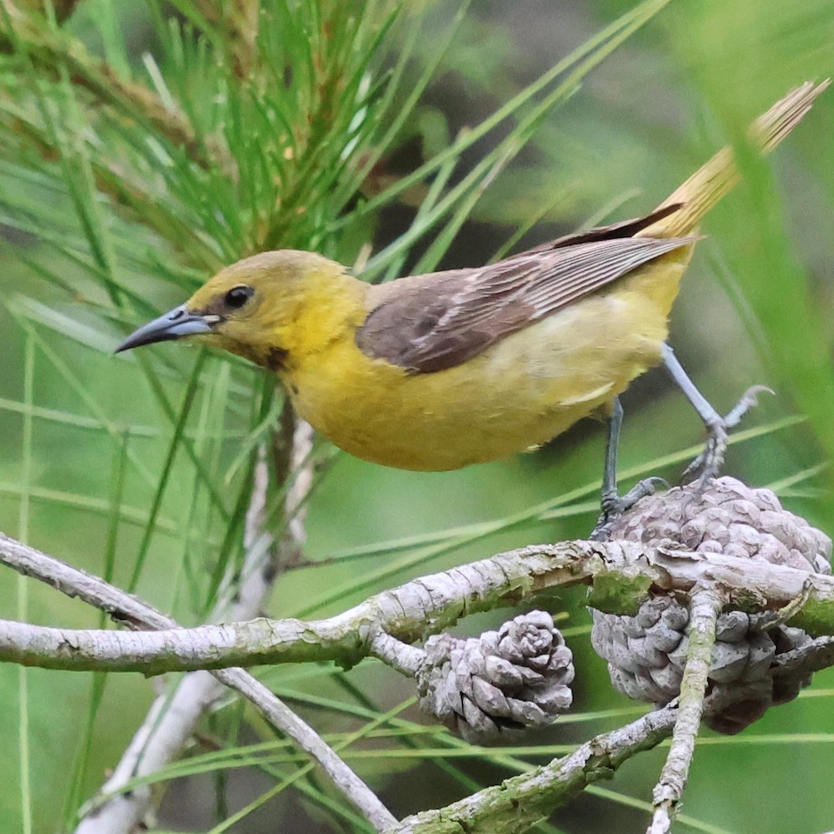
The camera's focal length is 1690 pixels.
Q: Quick one: depth of the bird @ column 475, row 333?
1) 0.603 meters
2) 0.352 meters
A: 2
Q: Is the point at column 485, row 327 further away from the camera than the point at column 306, row 20?
1) Yes
2) No
A: 1
Q: Measure how much further back the point at column 257, row 234 is relative to the point at column 754, row 672.
1) 0.076 meters
2) 0.043 meters
A: 1
